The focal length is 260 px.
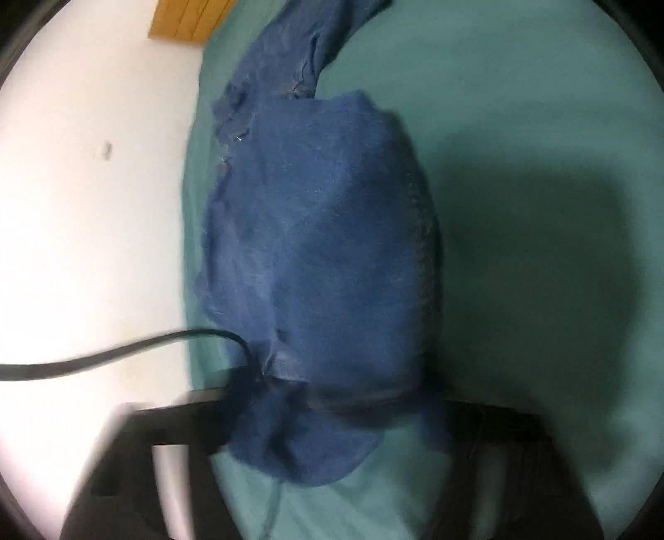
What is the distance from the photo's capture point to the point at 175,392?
93.4 centimetres

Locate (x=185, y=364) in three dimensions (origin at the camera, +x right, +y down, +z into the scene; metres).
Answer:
(-0.663, 0.408, 0.976)

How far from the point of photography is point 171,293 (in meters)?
0.949

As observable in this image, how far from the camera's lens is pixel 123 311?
0.809 m

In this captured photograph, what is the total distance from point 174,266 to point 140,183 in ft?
1.373

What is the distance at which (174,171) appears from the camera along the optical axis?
929 mm

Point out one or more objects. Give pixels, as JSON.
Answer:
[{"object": "jeans", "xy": [324, 249]}]

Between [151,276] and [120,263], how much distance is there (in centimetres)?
16.1

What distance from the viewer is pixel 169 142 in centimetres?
89.9

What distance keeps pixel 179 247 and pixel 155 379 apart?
0.613 m

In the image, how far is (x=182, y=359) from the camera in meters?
0.969

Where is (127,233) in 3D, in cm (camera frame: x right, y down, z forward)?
(-86.8, -17.6, 82.4)

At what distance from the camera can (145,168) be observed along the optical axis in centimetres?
85.3

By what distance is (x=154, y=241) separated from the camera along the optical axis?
0.900 m
